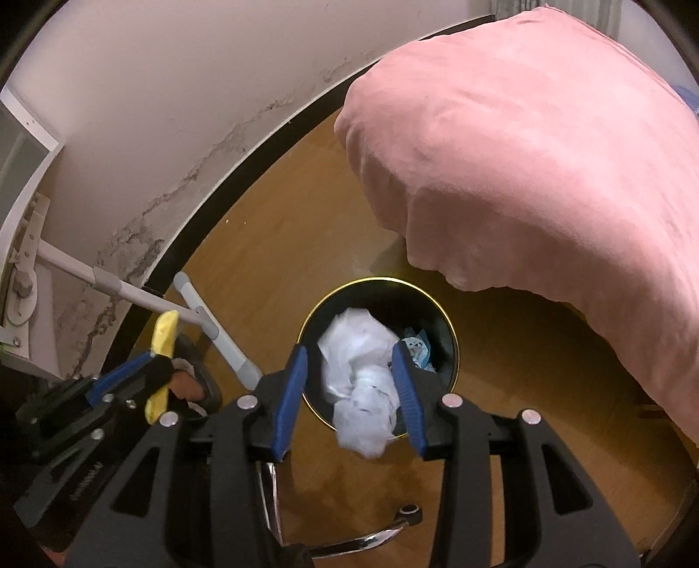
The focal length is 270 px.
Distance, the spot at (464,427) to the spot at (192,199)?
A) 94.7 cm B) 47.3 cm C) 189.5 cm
A
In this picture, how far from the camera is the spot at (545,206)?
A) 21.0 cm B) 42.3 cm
A
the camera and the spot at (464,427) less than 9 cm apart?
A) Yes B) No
A
